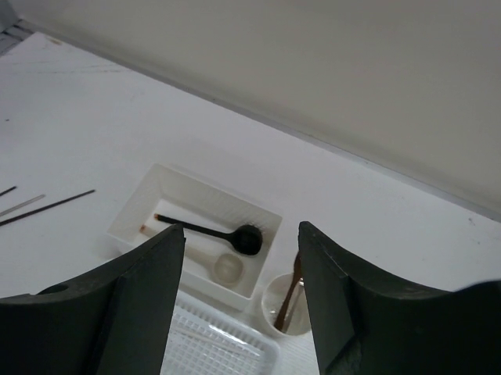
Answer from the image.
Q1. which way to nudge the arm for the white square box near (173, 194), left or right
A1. left

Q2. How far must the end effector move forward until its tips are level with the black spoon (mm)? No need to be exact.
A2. about 158 mm

